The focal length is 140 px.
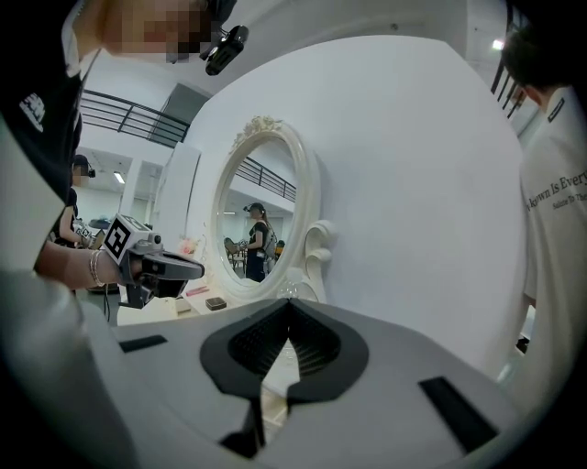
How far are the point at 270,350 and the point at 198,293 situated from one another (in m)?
0.64

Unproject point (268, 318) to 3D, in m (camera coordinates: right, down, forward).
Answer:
(-0.016, 0.055, 0.079)

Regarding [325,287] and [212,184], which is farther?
[212,184]

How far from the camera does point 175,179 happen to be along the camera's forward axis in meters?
1.00

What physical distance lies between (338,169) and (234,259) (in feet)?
1.69

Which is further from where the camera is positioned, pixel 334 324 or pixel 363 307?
pixel 363 307

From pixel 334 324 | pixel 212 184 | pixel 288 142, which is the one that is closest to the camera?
pixel 334 324

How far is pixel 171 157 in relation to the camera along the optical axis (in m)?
0.94

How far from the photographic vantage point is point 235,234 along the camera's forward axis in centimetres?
56.9

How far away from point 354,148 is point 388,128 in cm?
10.9

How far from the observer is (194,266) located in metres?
0.21

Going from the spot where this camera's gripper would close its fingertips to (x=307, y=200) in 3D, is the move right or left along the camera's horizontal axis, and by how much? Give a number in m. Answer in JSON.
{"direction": "right", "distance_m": 0.041}

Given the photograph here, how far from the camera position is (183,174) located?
3.476ft

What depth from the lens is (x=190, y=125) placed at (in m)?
2.56

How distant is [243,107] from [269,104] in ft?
1.19

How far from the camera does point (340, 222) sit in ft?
1.07

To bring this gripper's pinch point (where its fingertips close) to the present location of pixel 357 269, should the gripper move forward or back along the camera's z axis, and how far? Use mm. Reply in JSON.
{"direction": "forward", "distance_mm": 190}

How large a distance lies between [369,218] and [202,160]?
144.5cm

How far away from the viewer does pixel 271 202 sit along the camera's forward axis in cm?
46.7

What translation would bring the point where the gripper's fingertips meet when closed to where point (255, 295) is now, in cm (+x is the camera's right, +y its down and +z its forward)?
(-10.6, 14.0, 28.1)

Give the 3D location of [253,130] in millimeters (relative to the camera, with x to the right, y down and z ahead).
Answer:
(-158, -404, 471)

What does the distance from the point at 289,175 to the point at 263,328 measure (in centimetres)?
42.1

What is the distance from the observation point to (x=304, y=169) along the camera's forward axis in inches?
13.12

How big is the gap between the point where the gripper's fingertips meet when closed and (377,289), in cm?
26.1

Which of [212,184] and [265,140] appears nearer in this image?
[265,140]

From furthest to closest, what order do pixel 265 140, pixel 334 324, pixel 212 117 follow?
pixel 212 117 > pixel 265 140 > pixel 334 324

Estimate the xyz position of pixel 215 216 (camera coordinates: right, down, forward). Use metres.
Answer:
(-0.368, -0.071, 0.611)
